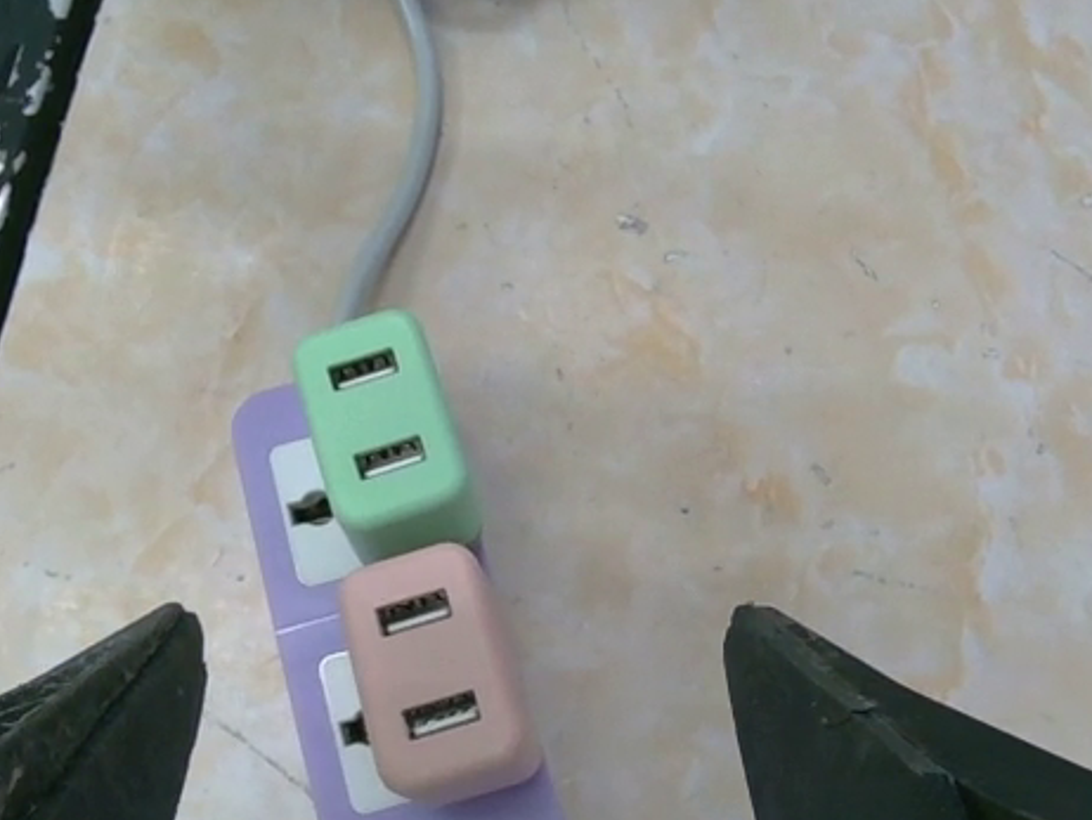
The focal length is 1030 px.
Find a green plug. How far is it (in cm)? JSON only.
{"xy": [381, 438], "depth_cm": 18.4}
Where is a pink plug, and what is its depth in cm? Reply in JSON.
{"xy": [440, 672], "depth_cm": 17.0}
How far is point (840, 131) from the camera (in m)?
0.290
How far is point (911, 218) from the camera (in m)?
0.282
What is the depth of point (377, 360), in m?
0.190
